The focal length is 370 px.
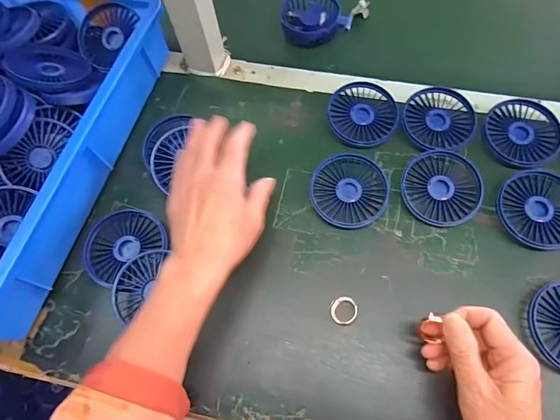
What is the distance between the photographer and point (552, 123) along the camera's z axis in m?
0.418

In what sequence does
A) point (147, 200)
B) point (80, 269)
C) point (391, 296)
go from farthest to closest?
point (147, 200) → point (80, 269) → point (391, 296)

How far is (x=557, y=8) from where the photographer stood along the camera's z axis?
703 millimetres

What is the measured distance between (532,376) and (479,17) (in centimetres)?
82.3

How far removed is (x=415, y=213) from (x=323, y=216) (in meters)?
0.103

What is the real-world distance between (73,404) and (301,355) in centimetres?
19.2

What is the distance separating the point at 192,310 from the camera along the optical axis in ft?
0.998

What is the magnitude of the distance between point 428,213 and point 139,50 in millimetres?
389

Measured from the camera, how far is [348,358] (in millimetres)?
353

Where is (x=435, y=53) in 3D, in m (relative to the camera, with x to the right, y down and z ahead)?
(0.378, -0.378, 0.877)

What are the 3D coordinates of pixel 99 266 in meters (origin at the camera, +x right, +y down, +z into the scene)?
(-0.197, 0.062, 0.414)

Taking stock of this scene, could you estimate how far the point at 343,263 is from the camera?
39.1 cm

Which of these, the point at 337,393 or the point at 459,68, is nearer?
the point at 337,393

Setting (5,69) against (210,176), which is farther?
(5,69)

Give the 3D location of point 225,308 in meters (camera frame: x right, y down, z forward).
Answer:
(-0.055, 0.102, 0.382)

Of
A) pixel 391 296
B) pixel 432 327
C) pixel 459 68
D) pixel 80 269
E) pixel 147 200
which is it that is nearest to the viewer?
pixel 432 327

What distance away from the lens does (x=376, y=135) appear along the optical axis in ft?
1.448

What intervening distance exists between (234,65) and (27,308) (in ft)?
1.244

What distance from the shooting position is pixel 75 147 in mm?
389

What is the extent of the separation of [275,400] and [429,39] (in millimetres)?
879

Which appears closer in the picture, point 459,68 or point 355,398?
point 355,398

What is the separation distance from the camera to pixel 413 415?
331 mm

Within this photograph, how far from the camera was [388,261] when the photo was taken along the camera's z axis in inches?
15.27
